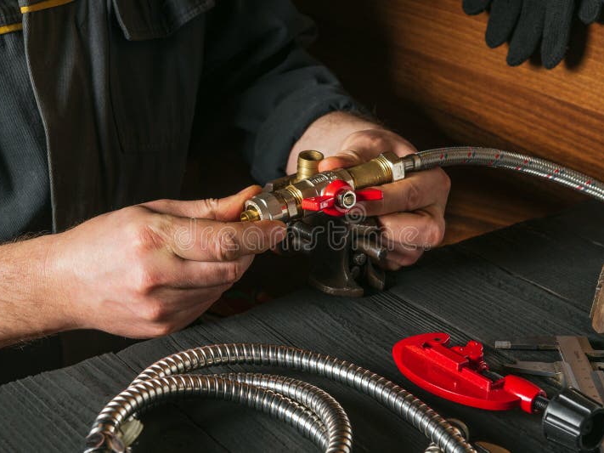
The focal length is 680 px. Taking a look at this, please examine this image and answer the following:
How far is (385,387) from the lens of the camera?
0.64 m

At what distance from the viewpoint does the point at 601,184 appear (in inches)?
35.8

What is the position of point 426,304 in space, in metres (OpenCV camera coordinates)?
(0.15, 0.10, 0.83)

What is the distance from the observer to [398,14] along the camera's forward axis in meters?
1.39

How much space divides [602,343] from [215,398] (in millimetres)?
451

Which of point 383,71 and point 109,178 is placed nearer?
point 109,178

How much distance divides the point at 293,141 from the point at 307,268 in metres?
0.58

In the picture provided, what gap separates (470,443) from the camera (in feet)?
2.00

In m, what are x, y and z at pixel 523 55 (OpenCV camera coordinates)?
(0.38, -0.29, 1.15)

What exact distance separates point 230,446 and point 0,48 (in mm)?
667

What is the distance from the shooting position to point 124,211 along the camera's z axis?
717 mm

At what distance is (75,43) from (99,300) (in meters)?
0.45

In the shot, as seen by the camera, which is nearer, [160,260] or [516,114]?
[160,260]

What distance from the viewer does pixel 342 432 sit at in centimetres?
57

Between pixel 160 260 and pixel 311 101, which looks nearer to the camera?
pixel 160 260

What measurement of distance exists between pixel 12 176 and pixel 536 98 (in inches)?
34.8

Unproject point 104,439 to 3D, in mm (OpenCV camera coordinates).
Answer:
(-157, 169, 538)

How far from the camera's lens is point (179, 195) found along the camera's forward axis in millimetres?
1422

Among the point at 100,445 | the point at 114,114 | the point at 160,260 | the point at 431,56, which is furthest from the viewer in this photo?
the point at 431,56

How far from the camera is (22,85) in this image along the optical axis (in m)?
0.97

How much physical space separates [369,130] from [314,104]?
17cm

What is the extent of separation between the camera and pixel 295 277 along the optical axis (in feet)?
5.42

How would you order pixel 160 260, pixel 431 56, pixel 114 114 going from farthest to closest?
pixel 431 56 > pixel 114 114 > pixel 160 260
